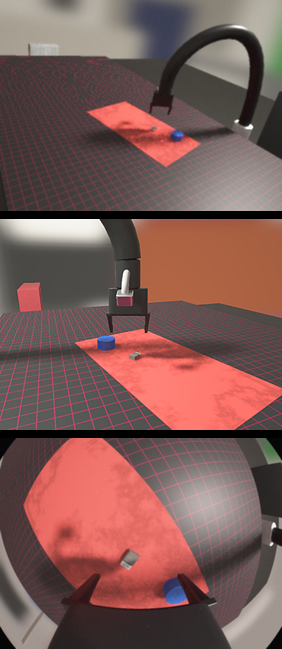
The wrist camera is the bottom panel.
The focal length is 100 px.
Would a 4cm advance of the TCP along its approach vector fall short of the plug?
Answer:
yes
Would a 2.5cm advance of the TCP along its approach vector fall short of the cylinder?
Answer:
yes
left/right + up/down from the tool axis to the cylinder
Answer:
right by 6.0cm, then down by 7.0cm
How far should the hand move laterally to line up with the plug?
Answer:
left by 1.4cm
